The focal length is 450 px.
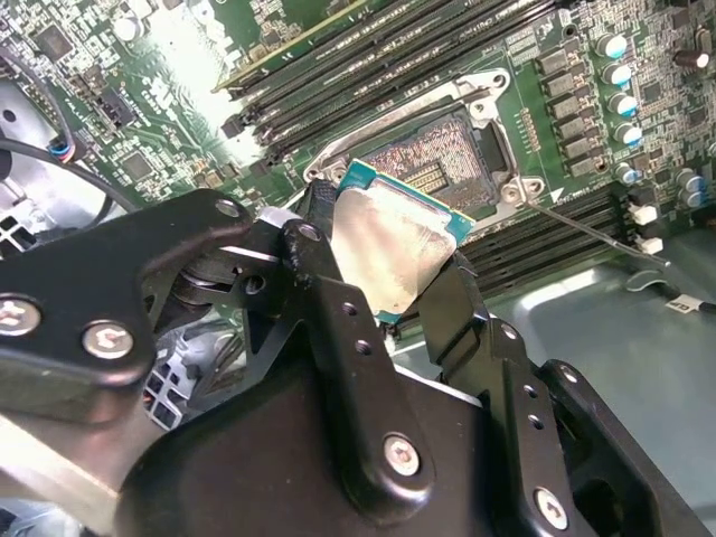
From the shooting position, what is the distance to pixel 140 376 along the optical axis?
0.197 feet

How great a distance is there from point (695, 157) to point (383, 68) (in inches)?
6.10

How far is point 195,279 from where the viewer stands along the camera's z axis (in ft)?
0.325

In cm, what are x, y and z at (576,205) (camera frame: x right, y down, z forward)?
(11.0, -3.0, 21.9)

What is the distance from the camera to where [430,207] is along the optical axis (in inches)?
5.39

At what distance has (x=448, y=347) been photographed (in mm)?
127

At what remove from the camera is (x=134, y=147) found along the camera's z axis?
0.210 m

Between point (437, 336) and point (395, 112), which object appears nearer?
point (437, 336)

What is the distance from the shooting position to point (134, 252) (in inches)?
3.03

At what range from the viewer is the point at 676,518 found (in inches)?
3.18

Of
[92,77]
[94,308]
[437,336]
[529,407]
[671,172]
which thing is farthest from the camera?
[671,172]

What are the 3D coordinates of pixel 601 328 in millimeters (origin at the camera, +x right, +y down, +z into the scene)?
(121, 31, 218)

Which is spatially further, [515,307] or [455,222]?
[515,307]

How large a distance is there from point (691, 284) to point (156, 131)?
0.263 metres

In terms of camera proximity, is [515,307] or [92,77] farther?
[515,307]

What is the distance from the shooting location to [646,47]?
183 mm

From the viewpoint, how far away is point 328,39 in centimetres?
17.9

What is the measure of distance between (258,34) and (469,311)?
0.467 ft

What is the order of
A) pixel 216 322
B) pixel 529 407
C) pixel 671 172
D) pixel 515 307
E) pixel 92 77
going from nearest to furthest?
pixel 529 407, pixel 92 77, pixel 671 172, pixel 515 307, pixel 216 322

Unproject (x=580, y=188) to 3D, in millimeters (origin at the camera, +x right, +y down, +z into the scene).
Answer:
(111, -39, 218)

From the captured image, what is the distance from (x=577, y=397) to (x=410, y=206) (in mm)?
69

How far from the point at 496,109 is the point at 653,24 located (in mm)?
68

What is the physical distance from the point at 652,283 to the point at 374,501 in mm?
222
